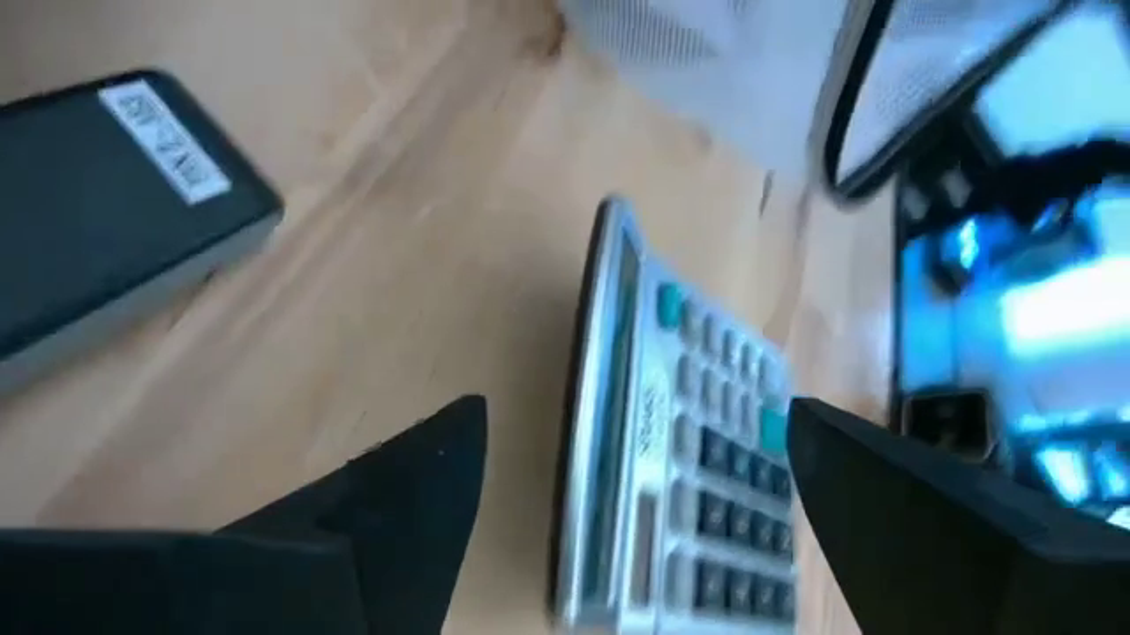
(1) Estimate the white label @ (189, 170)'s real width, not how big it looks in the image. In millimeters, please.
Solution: 10 mm
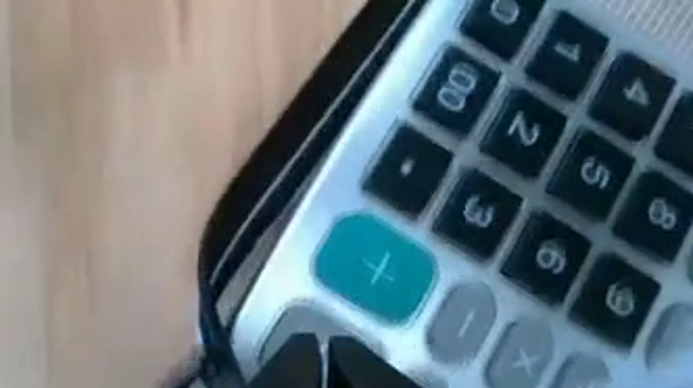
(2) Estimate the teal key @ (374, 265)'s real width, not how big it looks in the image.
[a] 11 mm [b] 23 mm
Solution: b
